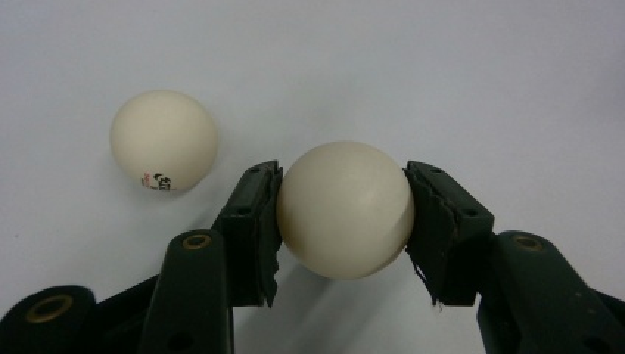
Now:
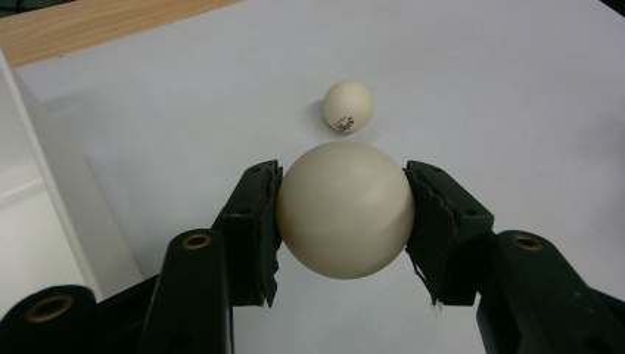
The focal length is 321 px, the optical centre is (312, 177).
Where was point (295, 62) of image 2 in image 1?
[94, 64]
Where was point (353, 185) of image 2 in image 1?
moved
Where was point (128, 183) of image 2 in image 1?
out of view
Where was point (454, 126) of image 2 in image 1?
[390, 116]
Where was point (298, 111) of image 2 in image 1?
[97, 161]
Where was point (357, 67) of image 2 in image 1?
[209, 46]
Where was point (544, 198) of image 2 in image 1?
[565, 219]
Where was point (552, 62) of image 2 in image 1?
out of view
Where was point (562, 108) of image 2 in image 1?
[568, 37]
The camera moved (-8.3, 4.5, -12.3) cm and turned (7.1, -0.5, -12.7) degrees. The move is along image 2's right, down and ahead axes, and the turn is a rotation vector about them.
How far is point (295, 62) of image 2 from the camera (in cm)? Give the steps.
Same point in image 1: (94, 64)
Lens distortion: small
Corrected for the turn = (94, 64) rotated by (-7.1, 0.5, 12.7) degrees = (132, 65)
Parallax in x = 132 - 295 = -163 px
Pixels from centre = 132 - 312 = -180 px
Depth = (focal length * move right - pixels from centre * move ahead) / parallax = (321 * (-8.3) - (-180) * (-12.3)) / (-163) = (-2664.3 - 2214) / (-163) = -4878.3 / (-163) = 29.9 cm
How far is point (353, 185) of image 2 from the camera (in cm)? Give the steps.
Same point in image 1: it moved, so can't triangulate
Estimated depth: about 7.3 cm
